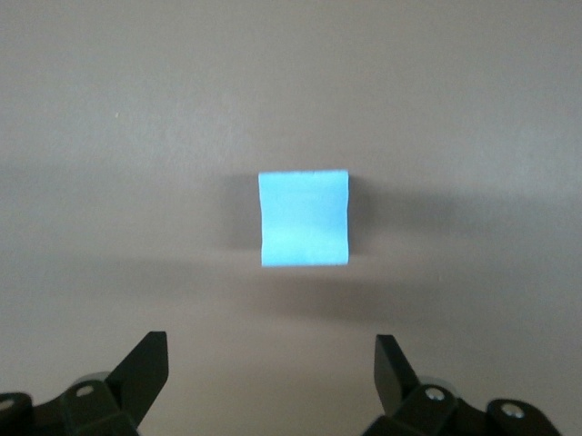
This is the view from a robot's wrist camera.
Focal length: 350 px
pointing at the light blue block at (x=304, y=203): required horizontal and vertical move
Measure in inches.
right 0.7; up 2.7
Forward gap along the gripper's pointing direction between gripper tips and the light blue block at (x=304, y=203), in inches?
2.7
